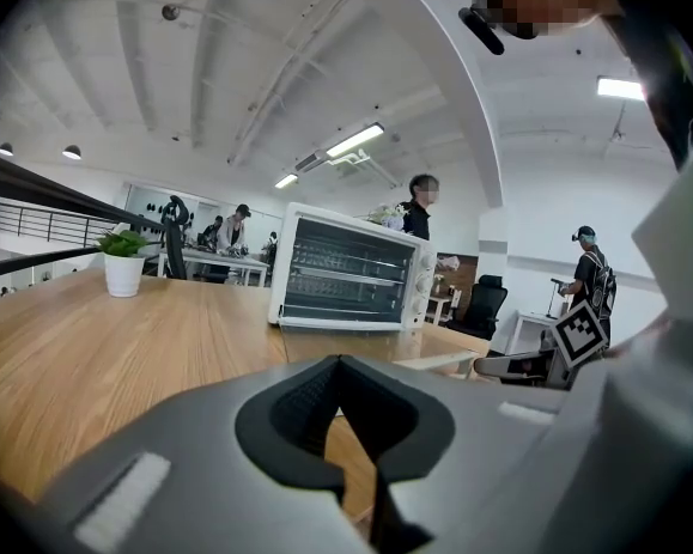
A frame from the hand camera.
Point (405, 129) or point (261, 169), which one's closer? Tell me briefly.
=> That's point (405, 129).
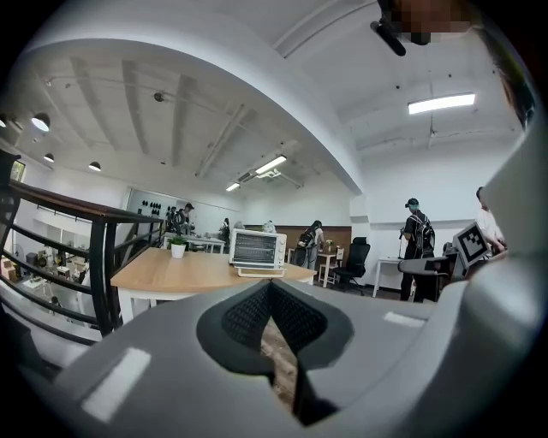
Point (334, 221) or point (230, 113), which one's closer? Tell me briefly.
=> That's point (230, 113).
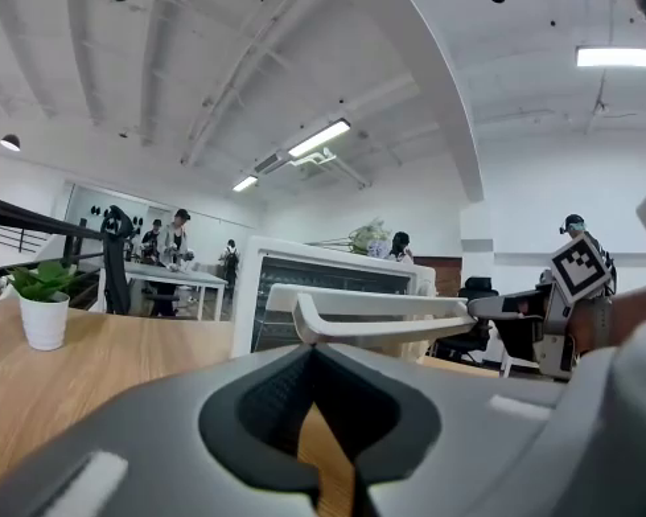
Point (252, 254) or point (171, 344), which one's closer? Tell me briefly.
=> That's point (252, 254).
